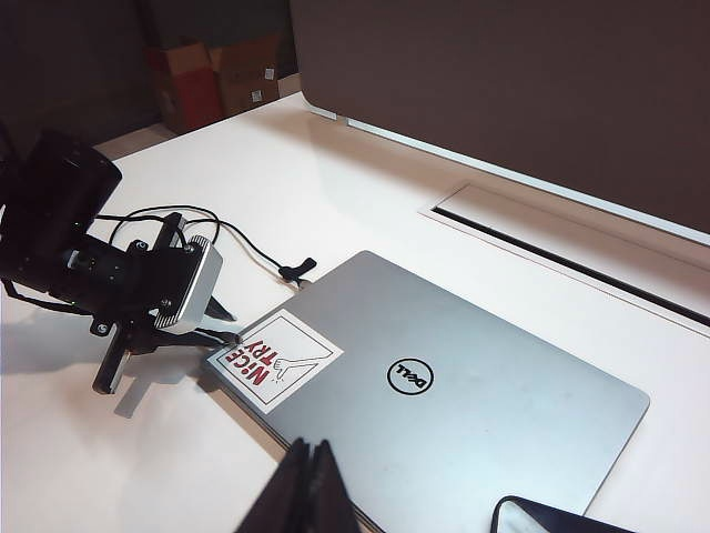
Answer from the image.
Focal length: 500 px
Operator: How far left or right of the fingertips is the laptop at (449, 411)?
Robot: 76 millimeters right
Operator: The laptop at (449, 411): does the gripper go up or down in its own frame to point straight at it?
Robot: down
